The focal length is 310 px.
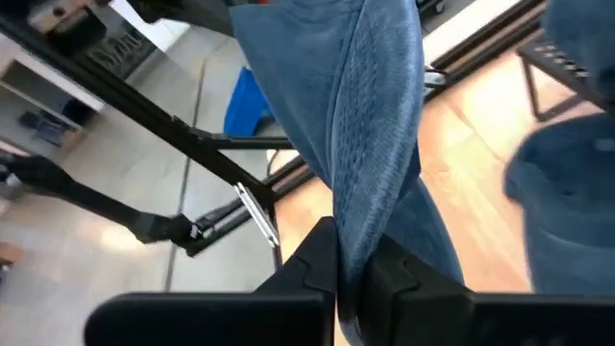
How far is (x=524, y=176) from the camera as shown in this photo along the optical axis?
389mm

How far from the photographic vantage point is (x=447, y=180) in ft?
1.636

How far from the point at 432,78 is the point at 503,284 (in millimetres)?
386

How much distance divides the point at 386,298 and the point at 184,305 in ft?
0.141

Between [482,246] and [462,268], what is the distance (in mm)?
40

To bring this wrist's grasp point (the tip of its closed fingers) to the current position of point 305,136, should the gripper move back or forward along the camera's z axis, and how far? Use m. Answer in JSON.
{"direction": "forward", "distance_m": 0.022}

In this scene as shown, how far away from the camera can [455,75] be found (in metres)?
0.584

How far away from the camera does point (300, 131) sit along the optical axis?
0.133 metres

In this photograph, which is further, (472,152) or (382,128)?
(472,152)

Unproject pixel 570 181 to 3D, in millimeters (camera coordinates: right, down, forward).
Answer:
(307, 8, 360)

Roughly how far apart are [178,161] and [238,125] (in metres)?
1.223

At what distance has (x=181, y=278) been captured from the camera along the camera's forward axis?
2.270 meters

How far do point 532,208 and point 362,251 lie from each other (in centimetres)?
39.5

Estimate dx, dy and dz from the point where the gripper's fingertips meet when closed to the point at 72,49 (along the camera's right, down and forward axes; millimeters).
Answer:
(-158, -96, 82)

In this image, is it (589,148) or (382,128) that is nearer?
(382,128)

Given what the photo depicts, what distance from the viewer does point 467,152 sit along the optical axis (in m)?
0.502

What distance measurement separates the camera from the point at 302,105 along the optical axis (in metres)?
0.128

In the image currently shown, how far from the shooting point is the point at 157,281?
235.3cm

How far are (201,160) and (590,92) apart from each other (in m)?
0.575

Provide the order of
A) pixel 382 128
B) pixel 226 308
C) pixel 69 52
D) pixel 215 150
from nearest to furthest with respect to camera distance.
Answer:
pixel 226 308
pixel 382 128
pixel 69 52
pixel 215 150

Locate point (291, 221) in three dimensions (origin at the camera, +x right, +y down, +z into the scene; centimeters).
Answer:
(-3.7, 10.1, 67.3)

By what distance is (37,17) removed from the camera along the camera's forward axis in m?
0.168

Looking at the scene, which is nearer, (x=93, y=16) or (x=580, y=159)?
(x=93, y=16)

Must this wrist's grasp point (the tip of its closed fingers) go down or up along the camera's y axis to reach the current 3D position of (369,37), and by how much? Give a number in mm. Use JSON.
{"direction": "up", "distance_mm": 59}

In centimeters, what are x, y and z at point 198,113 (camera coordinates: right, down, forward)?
(-128.2, -70.5, 359.2)

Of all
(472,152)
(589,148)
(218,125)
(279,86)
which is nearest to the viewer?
(279,86)

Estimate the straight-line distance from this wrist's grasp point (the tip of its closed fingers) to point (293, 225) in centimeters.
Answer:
56.3
